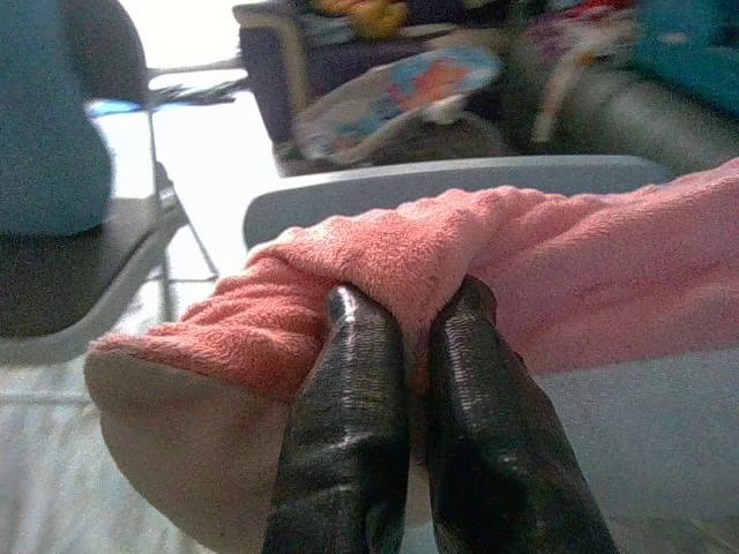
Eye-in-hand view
Out of pixel (696, 279) and pixel (670, 22), the one further from the camera is pixel (670, 22).
The distance of pixel (207, 251) from pixel (386, 360) is about 863 millimeters.
The camera sees pixel (386, 360) at a depth of 67 millimeters.
